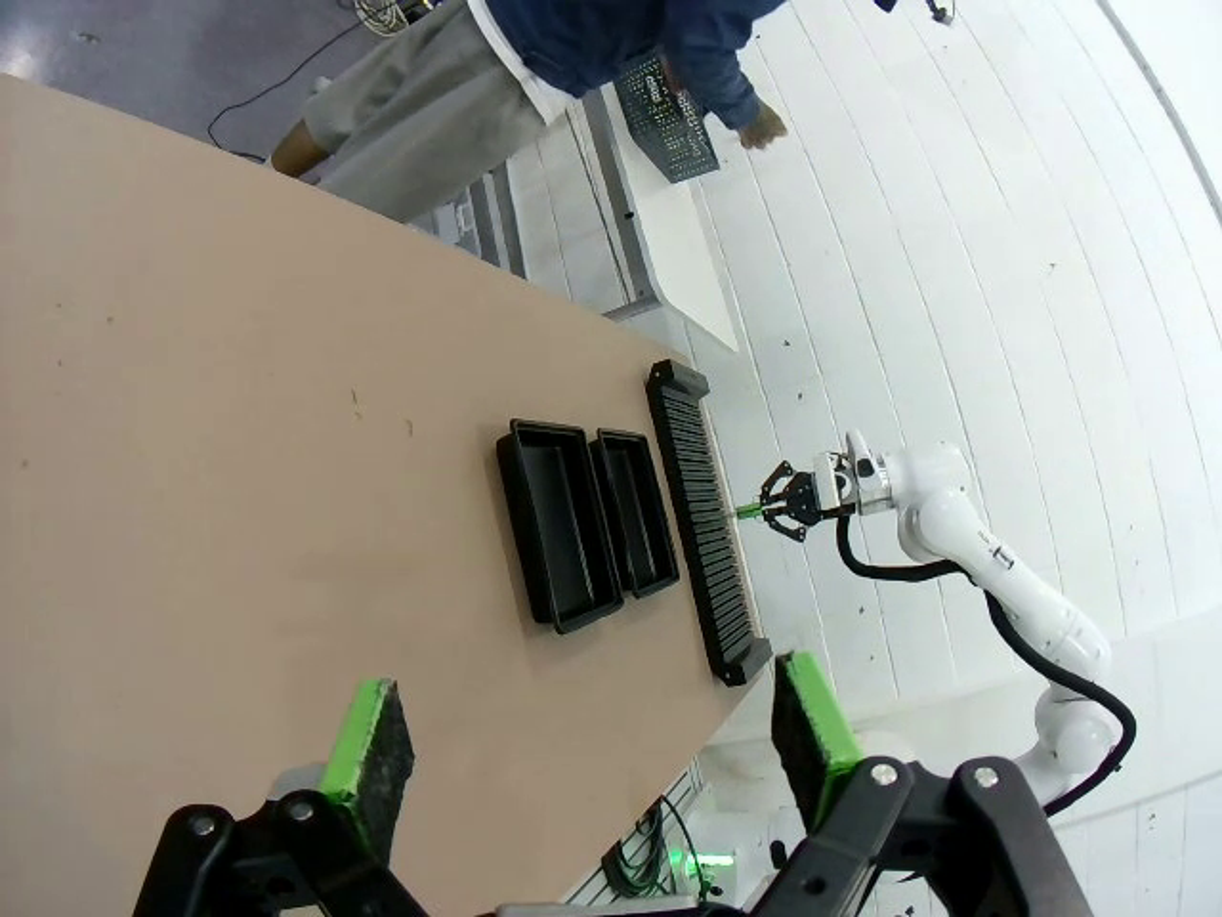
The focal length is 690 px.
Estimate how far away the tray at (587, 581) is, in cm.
62.6
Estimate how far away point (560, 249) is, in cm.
249.4
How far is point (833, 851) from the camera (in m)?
0.078
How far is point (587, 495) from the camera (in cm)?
69.7
